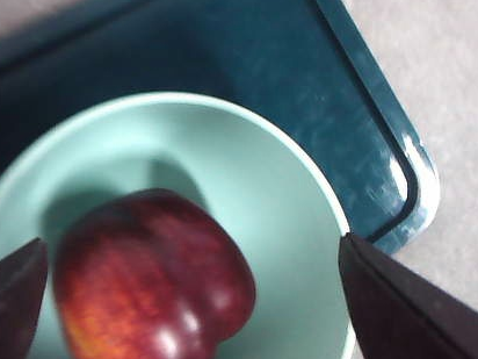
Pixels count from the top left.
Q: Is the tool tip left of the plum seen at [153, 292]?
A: No
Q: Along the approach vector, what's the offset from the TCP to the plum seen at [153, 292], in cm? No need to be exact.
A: Approx. 3 cm
